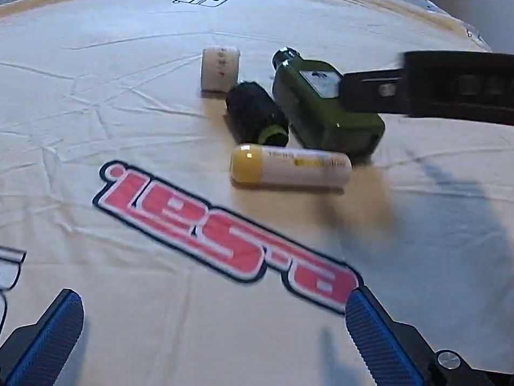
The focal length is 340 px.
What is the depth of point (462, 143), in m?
0.23
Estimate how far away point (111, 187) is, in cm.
16.9
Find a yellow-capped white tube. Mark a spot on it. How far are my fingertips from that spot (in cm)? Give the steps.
Where the fingertips would meet: pixel (216, 286), depth ~ 13.1 cm
Yellow-capped white tube: pixel (289, 167), depth ~ 17.1 cm
Ahead = object depth - fingertip depth = 17.1 - 13.1 = 4.0 cm
Right of the fingertips ~ 3.8 cm
Down from the fingertips ~ -5.1 cm
Total distance = sqrt(ahead**2 + right**2 + down**2) = sqrt(4.0**2 + 3.8**2 + (-5.1)**2) = 7.5 cm
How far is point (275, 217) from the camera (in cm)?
16.6
